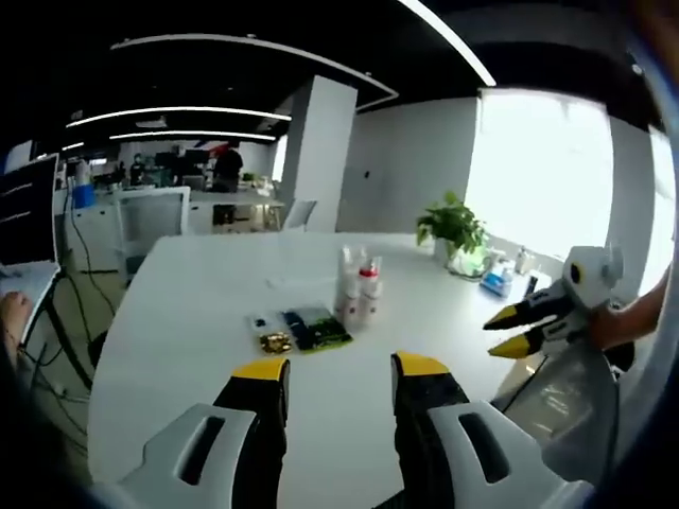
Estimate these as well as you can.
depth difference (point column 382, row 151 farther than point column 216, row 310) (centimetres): 287.4
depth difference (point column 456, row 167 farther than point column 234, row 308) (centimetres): 190.5
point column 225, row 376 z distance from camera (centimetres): 28.9
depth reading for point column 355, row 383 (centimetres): 33.2
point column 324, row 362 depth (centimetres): 37.2
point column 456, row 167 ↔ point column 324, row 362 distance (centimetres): 277.6
